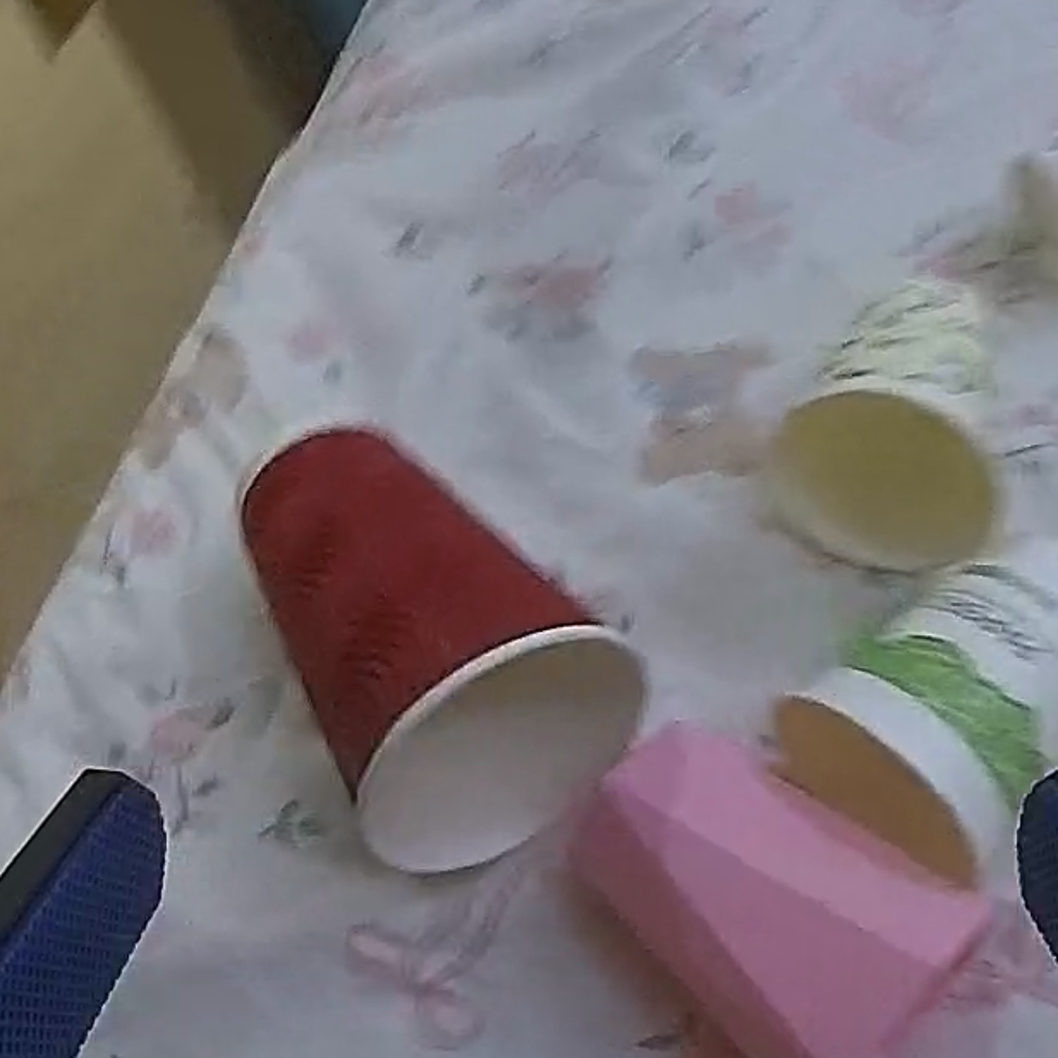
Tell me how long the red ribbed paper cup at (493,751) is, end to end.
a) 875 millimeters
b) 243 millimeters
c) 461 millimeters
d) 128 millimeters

d)

